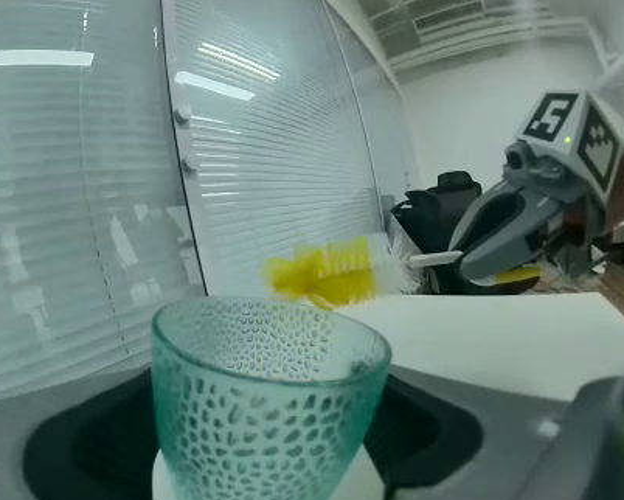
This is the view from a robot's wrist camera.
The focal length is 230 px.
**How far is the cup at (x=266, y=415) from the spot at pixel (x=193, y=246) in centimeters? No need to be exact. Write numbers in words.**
forty centimetres

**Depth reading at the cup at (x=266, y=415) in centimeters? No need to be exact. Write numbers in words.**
four centimetres

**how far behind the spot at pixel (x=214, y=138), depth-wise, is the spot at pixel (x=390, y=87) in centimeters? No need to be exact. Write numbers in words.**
one hundred eighty-eight centimetres

